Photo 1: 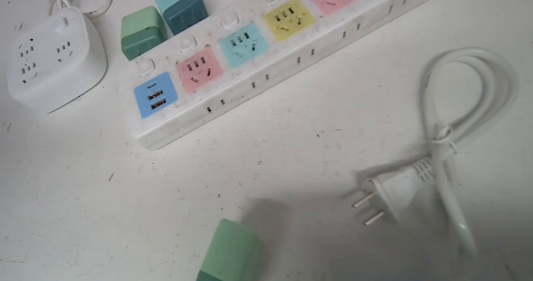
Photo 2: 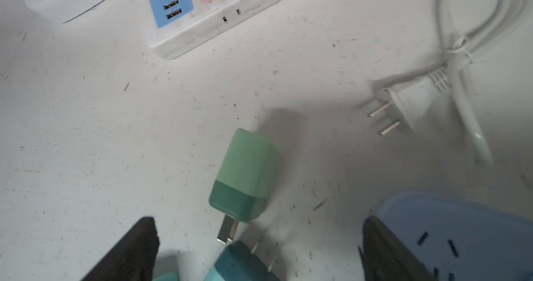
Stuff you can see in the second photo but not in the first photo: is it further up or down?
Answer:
Down.
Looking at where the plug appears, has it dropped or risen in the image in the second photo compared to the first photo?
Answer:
Risen.
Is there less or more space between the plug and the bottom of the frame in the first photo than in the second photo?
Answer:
Less.
